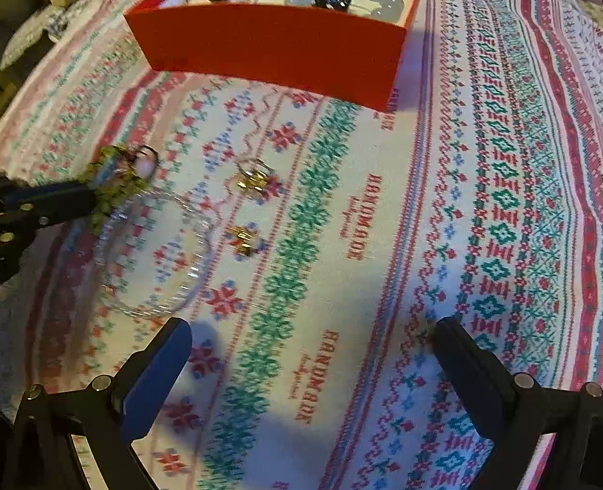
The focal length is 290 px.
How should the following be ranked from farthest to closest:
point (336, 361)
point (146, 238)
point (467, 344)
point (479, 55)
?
point (479, 55) > point (146, 238) > point (336, 361) > point (467, 344)

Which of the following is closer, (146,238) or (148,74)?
(146,238)

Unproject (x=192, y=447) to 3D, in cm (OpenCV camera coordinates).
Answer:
(-5.1, 9.2, 10.2)

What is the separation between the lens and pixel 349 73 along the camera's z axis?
0.128 m

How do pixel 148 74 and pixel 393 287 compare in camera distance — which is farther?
pixel 148 74

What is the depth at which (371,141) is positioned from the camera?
0.137m

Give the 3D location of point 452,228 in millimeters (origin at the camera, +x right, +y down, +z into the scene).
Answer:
(69, -7, 121)

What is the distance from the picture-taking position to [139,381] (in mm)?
68

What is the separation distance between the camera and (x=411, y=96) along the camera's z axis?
14.5 cm

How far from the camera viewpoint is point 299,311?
11.8 cm

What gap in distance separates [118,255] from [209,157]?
7.1cm

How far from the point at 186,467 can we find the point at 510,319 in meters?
0.166

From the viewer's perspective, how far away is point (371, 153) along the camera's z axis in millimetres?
135

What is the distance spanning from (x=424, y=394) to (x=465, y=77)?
19.0 centimetres

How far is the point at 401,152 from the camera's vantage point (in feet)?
0.438

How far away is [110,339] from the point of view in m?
0.119

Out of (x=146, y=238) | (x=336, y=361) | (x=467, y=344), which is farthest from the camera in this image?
(x=146, y=238)

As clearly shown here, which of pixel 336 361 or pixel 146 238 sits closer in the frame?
pixel 336 361

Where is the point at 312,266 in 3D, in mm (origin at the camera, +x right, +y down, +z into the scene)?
(5, 9, 123)

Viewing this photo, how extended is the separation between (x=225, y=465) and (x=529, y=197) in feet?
0.657

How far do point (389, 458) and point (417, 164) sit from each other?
0.447 ft

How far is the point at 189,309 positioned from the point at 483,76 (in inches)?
9.09

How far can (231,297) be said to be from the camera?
0.123 metres
